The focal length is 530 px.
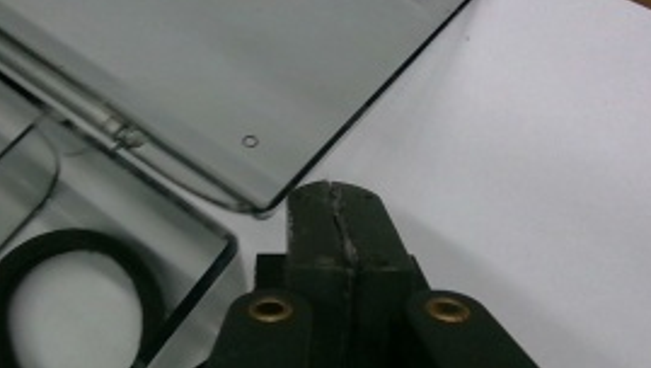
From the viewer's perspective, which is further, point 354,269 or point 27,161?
point 27,161

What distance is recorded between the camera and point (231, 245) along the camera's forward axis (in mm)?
132

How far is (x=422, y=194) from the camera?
0.474ft

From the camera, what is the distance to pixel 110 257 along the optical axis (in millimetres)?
128

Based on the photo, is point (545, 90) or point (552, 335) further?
point (545, 90)

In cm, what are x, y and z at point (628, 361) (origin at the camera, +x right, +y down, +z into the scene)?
(7.2, 4.3, 13.0)

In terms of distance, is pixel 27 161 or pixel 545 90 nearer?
pixel 27 161

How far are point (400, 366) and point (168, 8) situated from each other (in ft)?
0.44

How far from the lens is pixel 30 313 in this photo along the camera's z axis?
0.398ft

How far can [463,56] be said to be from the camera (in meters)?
0.16

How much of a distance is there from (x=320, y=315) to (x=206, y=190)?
31 millimetres

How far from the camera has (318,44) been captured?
162 millimetres

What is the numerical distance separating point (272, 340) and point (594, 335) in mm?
100

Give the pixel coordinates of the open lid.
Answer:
[173, 39]

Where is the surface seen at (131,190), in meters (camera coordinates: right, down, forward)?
(-0.051, 0.002, 0.135)

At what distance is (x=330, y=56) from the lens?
0.527ft

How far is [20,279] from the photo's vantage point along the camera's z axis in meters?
0.12

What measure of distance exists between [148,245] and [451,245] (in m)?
0.08

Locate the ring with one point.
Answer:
[76, 311]
